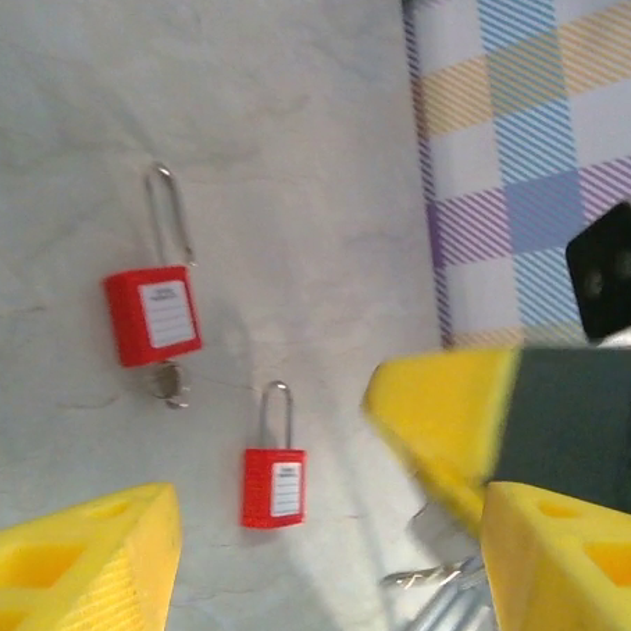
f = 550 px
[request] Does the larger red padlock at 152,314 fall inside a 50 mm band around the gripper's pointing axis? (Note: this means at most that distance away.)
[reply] no
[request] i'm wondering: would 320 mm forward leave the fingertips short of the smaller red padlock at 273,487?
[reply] no
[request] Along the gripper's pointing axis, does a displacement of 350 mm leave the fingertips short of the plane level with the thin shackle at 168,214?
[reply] no
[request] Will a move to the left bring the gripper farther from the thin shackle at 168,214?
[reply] no
